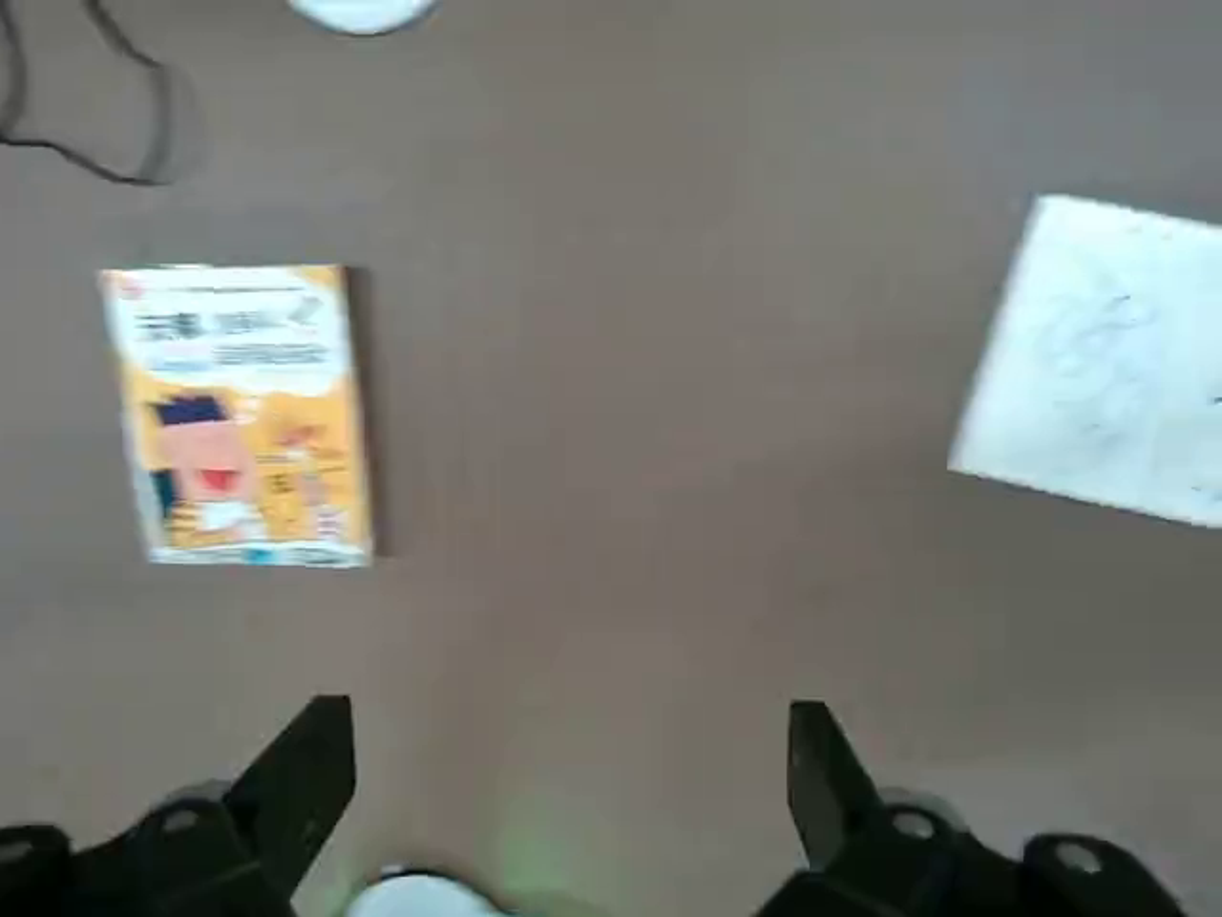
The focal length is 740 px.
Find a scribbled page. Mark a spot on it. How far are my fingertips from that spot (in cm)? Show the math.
Where the fingertips would meet: pixel (575, 709), depth ≈ 15.6 cm
Scribbled page: pixel (1096, 400), depth ≈ 55.3 cm
Ahead = object depth − fingertip depth = 55.3 − 15.6 = 39.7 cm
Right of the fingertips ≈ 37.1 cm
Down from the fingertips ≈ -10.3 cm
Straight-line distance = √(ahead² + right² + down²) = √(39.7² + 37.1² + (-10.3)²) = 55.3 cm
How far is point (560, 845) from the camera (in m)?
0.69
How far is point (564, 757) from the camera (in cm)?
66.4
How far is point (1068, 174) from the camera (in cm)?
52.3
